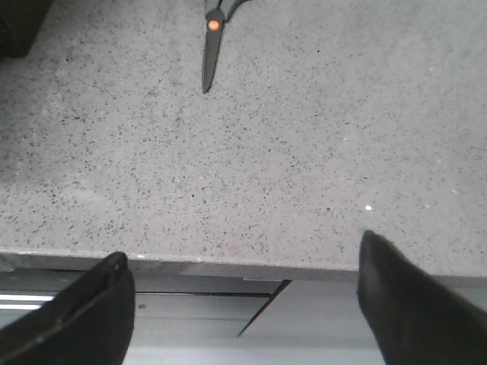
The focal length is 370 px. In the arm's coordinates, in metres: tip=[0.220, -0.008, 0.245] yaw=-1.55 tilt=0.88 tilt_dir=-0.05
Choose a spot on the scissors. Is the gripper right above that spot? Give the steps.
Scissors: at (221, 15)
Spot straight below the gripper: (232, 335)
Offset right in the picture ≈ -0.012 m
Offset up in the picture ≈ 0.292 m
Picture right, in the arm's axes = (cos(yaw), sin(yaw)) = (cos(-1.55), sin(-1.55)) = (0.021, -1.000)
Picture up, in the arm's axes = (-sin(yaw), cos(yaw)) = (1.000, 0.021)
Move = offset right · picture right + offset up · picture up = -0.012 · (0.021, -1.000) + 0.292 · (1.000, 0.021) = (0.292, 0.018) m
Goal = tip + move = (0.220, -0.008) + (0.292, 0.018) = (0.512, 0.010) m
Length of the move = √(0.292² + 0.018²) = 0.293 m
Lined up (within 0.02 m)? 0.293 ≥ 0.02, so no
